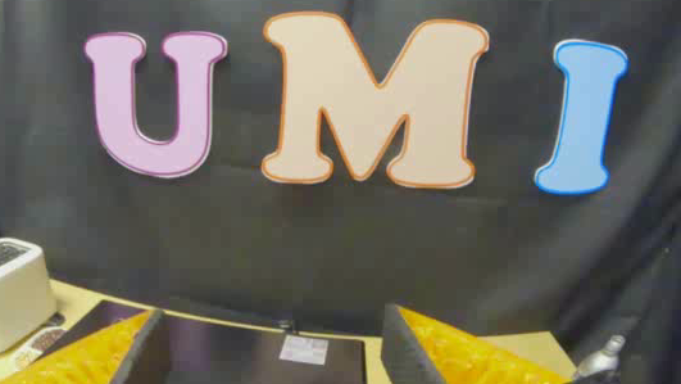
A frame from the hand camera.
Between the spot at (x=363, y=192) and the spot at (x=319, y=338), which is at greater depth?
Answer:
The spot at (x=363, y=192) is further.
Which has the larger distance to the camera, the spot at (x=182, y=322) or the spot at (x=457, y=183)?
Answer:
The spot at (x=457, y=183), by depth.
Tell me the distance between the spot at (x=457, y=183) and the spot at (x=167, y=58). Roughly is fine.
Answer:
Looks like 56 cm.
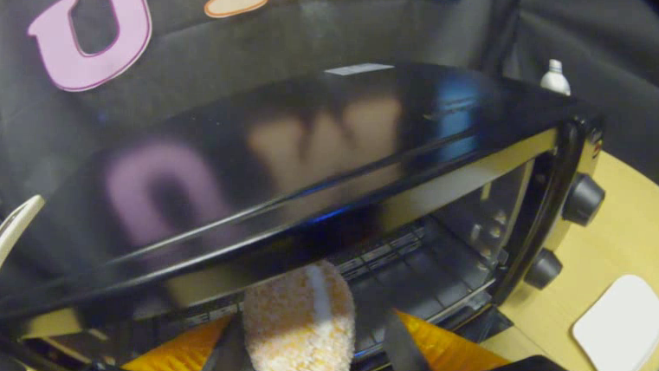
Between the spot at (x=473, y=157) and the spot at (x=511, y=244), which is at greater depth?
Answer:
The spot at (x=511, y=244) is further.
Which has the larger distance to the camera, the spot at (x=270, y=64) or the spot at (x=485, y=221)?
Answer:
The spot at (x=270, y=64), by depth.
Tell me the distance between the spot at (x=311, y=48) and the spot at (x=271, y=292). Roughly is fine.
Answer:
Looks like 51 cm.
